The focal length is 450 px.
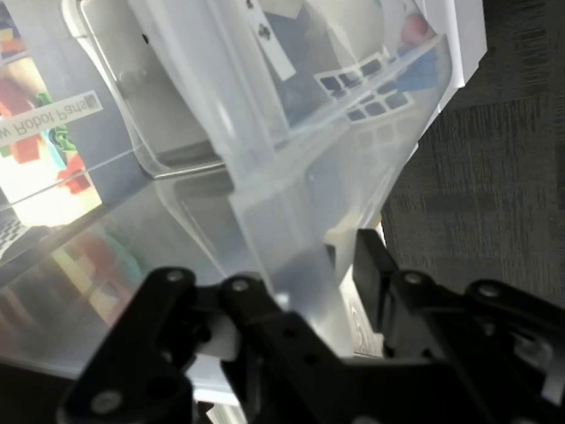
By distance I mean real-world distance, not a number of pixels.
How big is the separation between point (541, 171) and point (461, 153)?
0.662ft

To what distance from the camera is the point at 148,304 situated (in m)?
0.111

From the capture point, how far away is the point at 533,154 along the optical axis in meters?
1.229

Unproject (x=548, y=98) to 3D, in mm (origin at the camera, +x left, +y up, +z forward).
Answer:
(-651, 280, 1154)

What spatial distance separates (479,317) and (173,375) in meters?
0.078

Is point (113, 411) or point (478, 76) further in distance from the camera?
point (478, 76)

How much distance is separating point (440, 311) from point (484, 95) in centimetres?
125.9

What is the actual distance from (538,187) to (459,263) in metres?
0.342

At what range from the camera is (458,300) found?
12.4 cm

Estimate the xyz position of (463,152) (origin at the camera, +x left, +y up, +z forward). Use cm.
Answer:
(-50.9, 16.8, 131.4)

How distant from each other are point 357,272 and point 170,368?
90 millimetres

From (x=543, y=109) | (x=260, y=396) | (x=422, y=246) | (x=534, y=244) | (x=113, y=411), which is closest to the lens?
(x=113, y=411)

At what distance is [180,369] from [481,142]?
133.5 cm

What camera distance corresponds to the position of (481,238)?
140.7 cm

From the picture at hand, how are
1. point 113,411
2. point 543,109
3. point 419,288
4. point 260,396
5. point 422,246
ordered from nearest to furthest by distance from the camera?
point 113,411 < point 260,396 < point 419,288 < point 543,109 < point 422,246

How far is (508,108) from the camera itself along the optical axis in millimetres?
1206

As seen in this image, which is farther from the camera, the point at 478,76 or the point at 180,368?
the point at 478,76

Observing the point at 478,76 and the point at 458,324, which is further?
the point at 478,76

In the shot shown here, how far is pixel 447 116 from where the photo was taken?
1.288 metres

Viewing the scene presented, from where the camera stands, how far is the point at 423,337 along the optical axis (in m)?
0.104

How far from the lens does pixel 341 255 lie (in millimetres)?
176

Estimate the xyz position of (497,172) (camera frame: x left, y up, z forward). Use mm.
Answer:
(-595, 109, 1295)

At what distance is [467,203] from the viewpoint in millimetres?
1375
